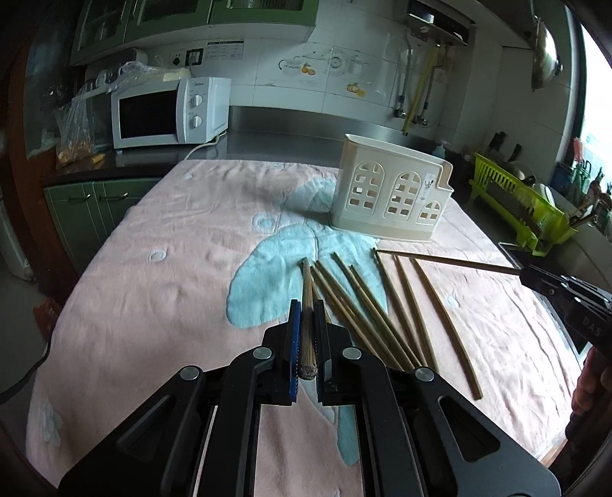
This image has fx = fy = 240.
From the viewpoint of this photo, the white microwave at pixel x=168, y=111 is 60.3 centimetres away.
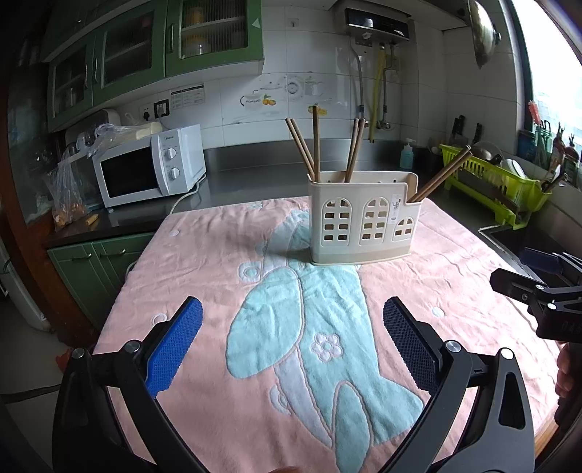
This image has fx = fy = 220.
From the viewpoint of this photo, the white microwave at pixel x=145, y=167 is 67.4 centimetres away.
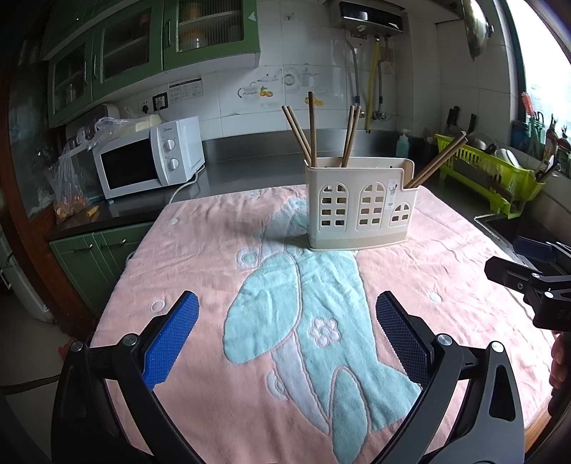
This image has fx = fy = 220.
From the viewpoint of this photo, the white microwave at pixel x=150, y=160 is 67.8 centimetres away.
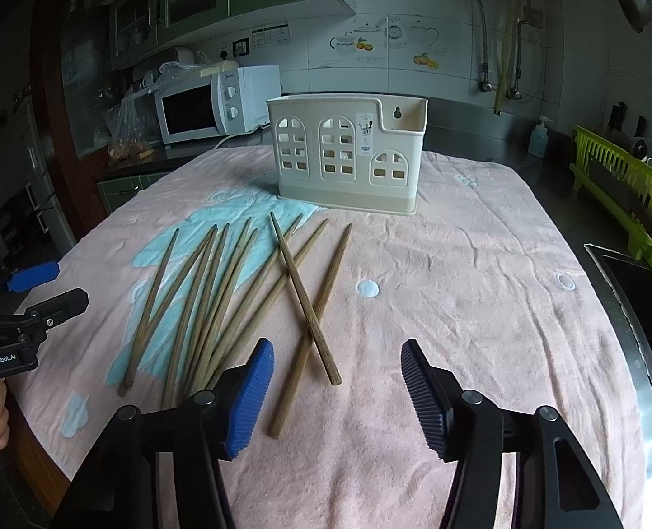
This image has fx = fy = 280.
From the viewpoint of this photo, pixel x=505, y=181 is 44.2 centimetres away.
